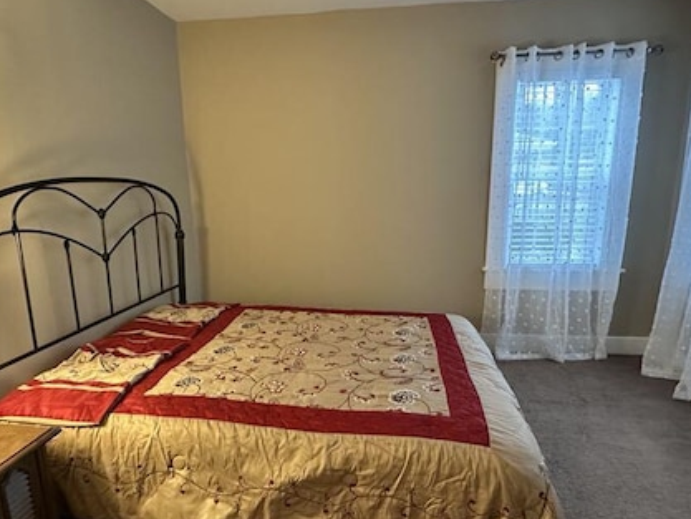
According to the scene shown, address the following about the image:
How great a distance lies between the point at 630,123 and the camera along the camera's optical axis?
3.05 metres

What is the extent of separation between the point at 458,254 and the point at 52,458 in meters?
2.74

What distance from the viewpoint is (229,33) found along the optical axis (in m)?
3.36

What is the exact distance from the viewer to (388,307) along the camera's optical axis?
3565 mm

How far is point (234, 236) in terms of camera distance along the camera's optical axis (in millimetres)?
3595

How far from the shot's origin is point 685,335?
9.46ft

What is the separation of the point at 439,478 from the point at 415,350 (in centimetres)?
78

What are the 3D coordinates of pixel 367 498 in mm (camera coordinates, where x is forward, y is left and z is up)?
(1486, -70, -793)

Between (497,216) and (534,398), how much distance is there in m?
1.26

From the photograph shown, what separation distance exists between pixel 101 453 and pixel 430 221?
100 inches

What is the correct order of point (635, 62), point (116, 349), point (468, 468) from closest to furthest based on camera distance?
point (468, 468) < point (116, 349) < point (635, 62)

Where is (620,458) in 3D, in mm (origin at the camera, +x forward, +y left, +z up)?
(2232, -1362, -989)

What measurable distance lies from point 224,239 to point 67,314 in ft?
4.84

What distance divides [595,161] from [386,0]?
5.82 feet

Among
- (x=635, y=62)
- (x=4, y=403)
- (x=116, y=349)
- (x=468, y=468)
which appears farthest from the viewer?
(x=635, y=62)

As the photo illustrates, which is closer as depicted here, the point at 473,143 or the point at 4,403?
the point at 4,403

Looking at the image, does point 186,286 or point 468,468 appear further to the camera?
point 186,286

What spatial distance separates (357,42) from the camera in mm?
3264

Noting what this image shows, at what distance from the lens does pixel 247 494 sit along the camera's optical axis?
1544 mm

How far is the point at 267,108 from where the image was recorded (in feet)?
11.2

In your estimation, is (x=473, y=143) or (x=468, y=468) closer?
(x=468, y=468)

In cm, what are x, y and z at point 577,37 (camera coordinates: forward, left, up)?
(309, -155, 148)

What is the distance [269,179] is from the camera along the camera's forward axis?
11.5ft
